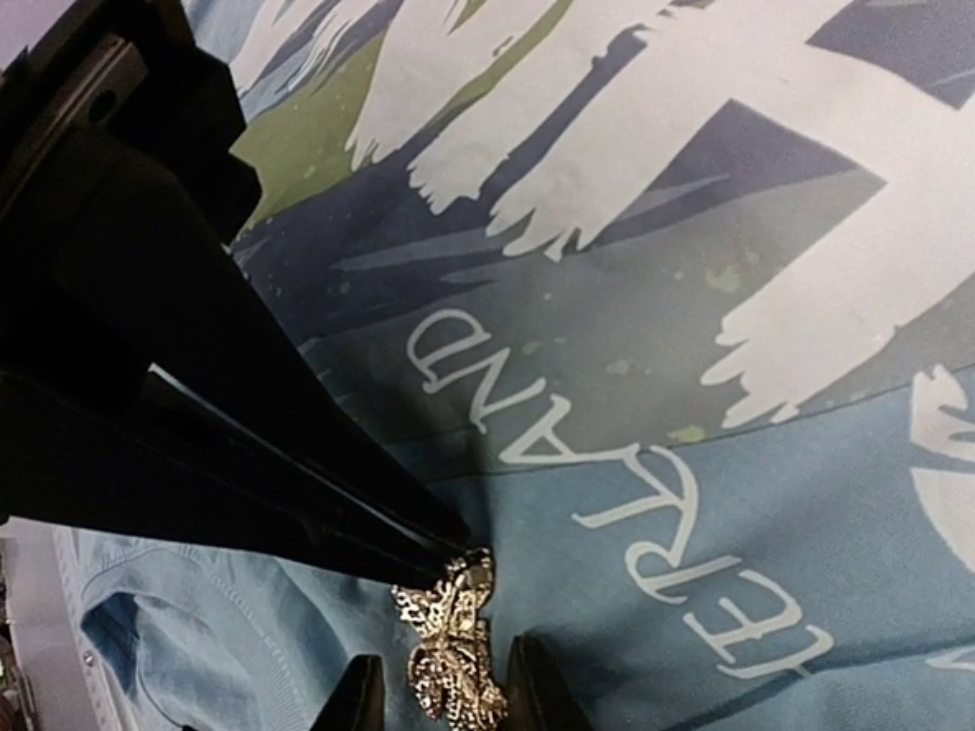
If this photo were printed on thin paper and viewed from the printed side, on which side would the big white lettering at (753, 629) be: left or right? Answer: right
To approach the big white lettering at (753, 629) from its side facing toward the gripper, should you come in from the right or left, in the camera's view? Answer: left
